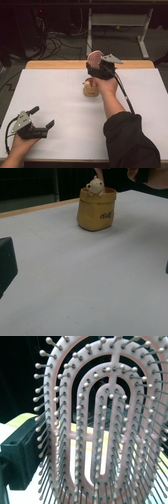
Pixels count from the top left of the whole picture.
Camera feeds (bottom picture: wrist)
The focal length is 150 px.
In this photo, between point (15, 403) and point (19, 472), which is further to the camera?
point (15, 403)

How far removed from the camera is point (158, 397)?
84 mm

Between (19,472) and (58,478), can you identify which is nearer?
(19,472)

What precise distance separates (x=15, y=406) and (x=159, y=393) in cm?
137.4

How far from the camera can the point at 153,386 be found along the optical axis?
3.31 inches

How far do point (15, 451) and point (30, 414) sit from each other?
48.7 cm

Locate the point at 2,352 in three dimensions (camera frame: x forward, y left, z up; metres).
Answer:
(1.132, 0.593, 0.494)

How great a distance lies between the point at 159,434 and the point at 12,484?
0.082 metres

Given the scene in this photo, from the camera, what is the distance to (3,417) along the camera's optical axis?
1218 millimetres

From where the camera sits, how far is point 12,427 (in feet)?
1.419

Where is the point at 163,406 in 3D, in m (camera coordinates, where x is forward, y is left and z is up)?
(0.084, -0.045, 0.008)

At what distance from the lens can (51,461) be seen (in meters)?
0.099

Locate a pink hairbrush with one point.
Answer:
[111, 423]

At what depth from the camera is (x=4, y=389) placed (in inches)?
47.18

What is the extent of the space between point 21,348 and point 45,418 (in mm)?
1347

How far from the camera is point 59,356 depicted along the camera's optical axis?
0.277 ft

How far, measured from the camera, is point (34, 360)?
4.032 feet

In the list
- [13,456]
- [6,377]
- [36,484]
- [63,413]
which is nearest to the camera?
[13,456]
